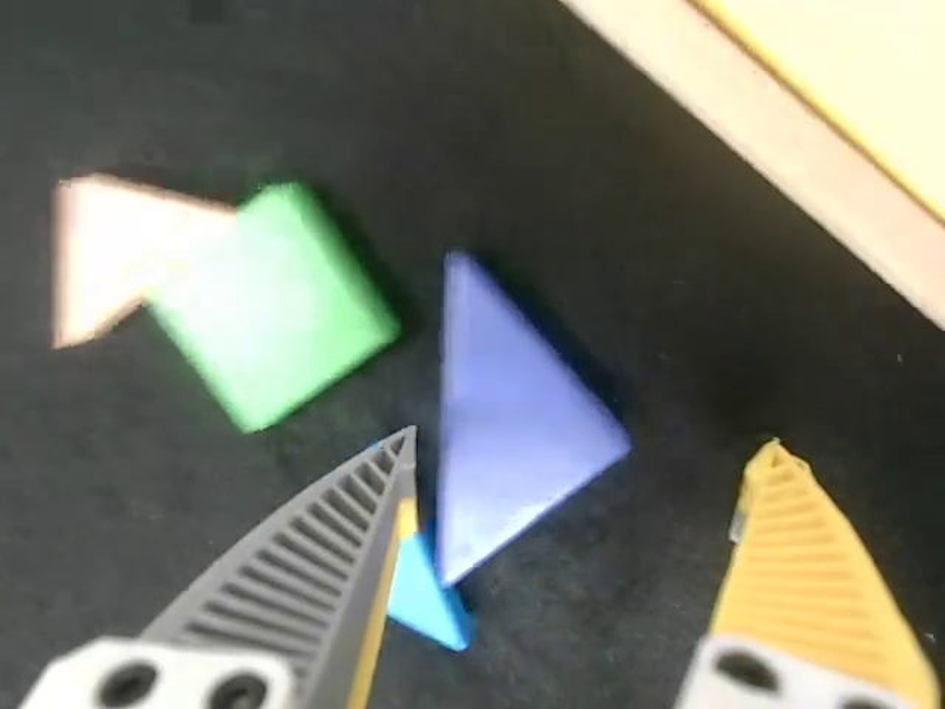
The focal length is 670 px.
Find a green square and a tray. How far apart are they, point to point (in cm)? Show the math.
Green square: pixel (273, 302), depth ≈ 13.2 cm
Tray: pixel (768, 139), depth ≈ 11.3 cm
Offset across the image ≈ 9.2 cm
Depth offset = 13.2 - 11.3 = 1.9 cm
Straight-line distance = √(offset across the image² + depth offset²) = √(9.2² + 1.9²) = 9.4 cm
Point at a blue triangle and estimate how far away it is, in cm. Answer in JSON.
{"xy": [427, 609], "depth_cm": 14.2}
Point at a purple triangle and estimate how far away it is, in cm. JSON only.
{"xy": [510, 421], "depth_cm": 12.7}
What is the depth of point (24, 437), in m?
0.158
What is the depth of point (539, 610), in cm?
14.4
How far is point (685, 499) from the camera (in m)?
0.132
